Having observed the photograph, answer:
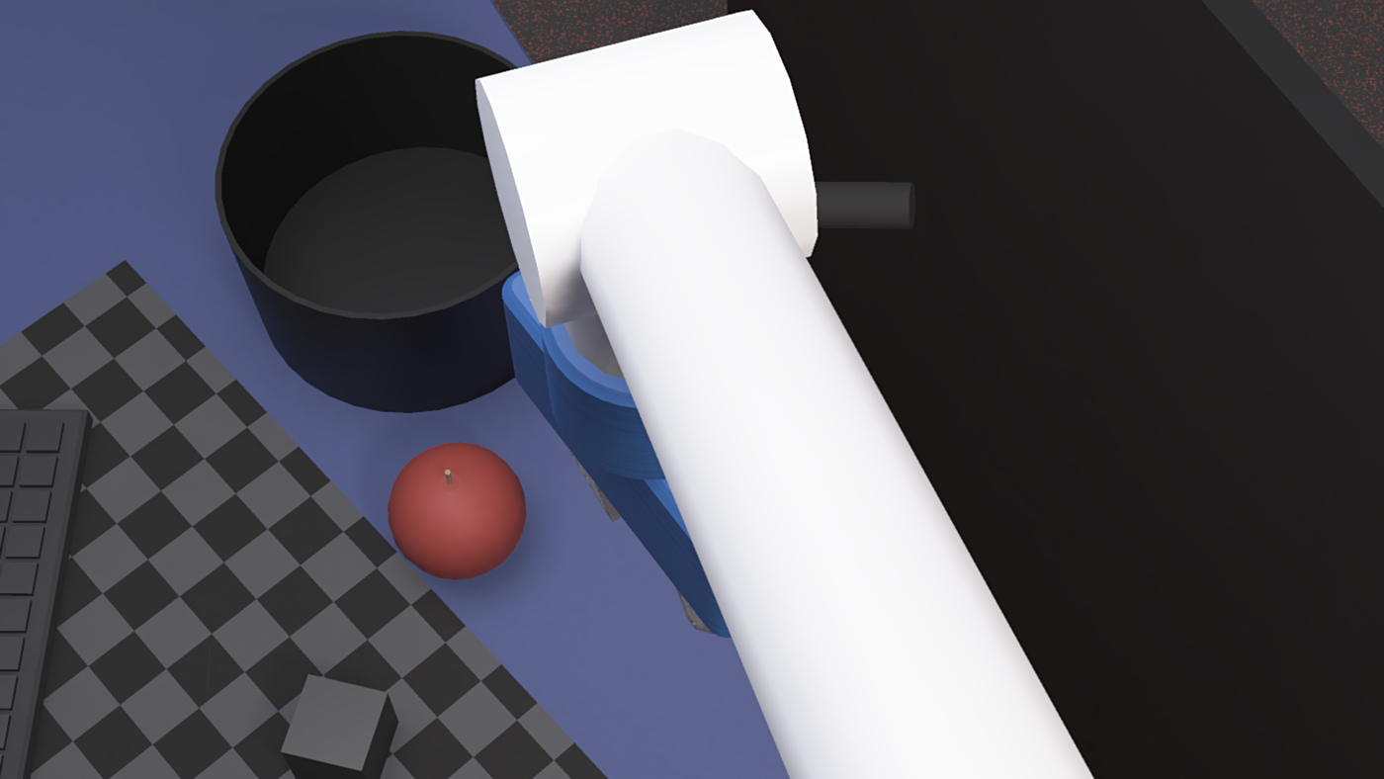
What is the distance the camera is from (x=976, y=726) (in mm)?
363

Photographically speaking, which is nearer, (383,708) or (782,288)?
(782,288)

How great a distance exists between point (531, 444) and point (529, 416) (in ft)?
0.052

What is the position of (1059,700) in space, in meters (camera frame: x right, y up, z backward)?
(0.284, -0.240, -1.570)

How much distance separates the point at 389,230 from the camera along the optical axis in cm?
107.3

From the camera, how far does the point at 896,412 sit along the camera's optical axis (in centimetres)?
161.9

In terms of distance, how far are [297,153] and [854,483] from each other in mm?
706

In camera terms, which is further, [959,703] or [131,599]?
[131,599]

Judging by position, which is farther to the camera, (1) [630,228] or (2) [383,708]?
(2) [383,708]

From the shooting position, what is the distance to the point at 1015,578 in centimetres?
153.8

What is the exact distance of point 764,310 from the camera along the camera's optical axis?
0.451 meters

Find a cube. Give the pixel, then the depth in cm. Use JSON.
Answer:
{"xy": [339, 732], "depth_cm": 90.1}

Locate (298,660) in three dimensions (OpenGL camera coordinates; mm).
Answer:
(-185, -128, -958)

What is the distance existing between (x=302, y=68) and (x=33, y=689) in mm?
328

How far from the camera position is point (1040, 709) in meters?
0.375

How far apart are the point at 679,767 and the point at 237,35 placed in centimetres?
49.6

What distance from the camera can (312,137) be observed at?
106.0cm

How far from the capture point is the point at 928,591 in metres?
0.389
